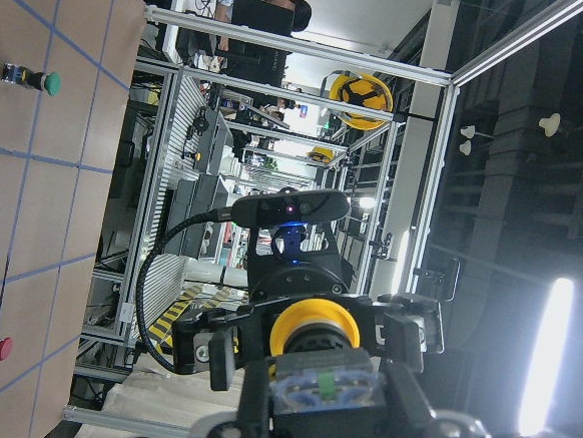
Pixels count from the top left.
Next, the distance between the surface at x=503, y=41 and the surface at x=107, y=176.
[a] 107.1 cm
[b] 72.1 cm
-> [a]
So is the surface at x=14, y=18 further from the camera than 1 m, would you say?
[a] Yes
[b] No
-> [b]
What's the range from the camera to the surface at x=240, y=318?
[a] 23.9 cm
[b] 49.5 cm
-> [a]
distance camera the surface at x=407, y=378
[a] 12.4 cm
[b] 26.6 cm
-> [a]
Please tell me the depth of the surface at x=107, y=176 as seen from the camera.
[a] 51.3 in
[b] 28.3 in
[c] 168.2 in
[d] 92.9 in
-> [a]
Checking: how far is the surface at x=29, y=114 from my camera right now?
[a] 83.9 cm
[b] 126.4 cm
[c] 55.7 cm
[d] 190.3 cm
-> [a]
